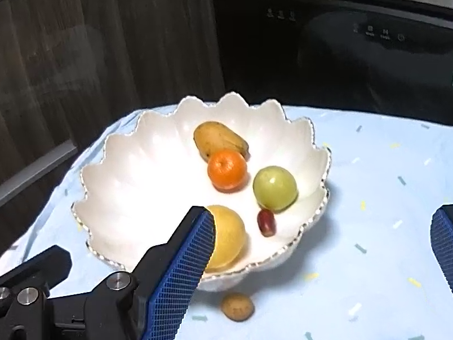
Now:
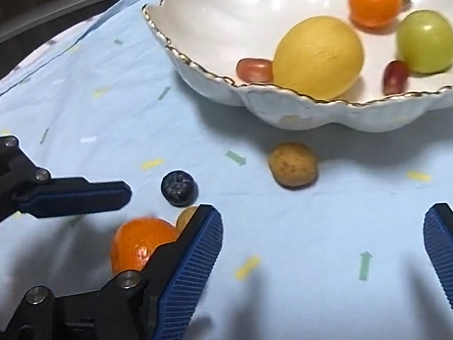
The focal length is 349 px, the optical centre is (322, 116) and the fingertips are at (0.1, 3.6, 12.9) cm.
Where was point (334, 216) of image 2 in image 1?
[276, 323]
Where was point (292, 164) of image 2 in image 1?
[238, 307]
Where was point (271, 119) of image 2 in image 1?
[215, 290]
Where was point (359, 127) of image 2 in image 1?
[264, 270]
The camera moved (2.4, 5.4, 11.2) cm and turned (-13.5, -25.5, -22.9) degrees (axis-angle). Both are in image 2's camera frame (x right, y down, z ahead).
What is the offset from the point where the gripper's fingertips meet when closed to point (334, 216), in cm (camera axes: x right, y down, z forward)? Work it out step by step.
Match in image 1: (276, 323)
Lens distortion: too large to triangulate
Estimated depth ≈ 18.6 cm
Right of the camera ≈ 0.7 cm
Down from the camera ≈ 5.5 cm
Offset = (right, down, depth) - fingertips = (0.7, 5.5, 18.6) - (0.1, 3.6, 12.9) = (0.6, 1.9, 5.7) cm
Would closing now pinch that exact spot? no
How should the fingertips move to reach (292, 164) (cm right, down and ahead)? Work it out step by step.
Match in image 1: (238, 307)
Lens distortion: too large to triangulate
Estimated depth ≈ 18.7 cm
Right of the camera = (x - centre x) · depth / focal length = (292 - 322) · 18.7 / 349 = -1.6 cm
Down from the camera = (y - centre y) · depth / focal length = (164 - 116) · 18.7 / 349 = 2.6 cm
Offset = (right, down, depth) - fingertips = (-1.6, 2.6, 18.7) - (0.1, 3.6, 12.9) = (-1.7, -1.0, 5.8) cm
Would closing now pinch that exact spot? no
